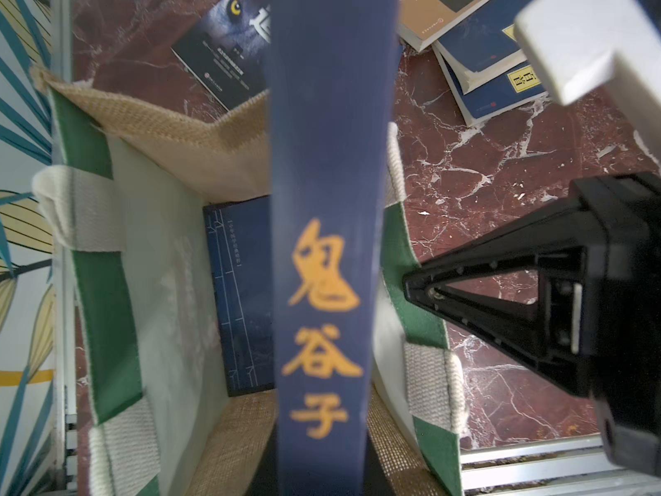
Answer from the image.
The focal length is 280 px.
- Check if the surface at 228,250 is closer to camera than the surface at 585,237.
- nope
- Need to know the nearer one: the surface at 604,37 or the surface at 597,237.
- the surface at 604,37
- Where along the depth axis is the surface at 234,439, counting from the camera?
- 0.230 metres
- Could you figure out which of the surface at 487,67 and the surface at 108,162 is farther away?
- the surface at 487,67
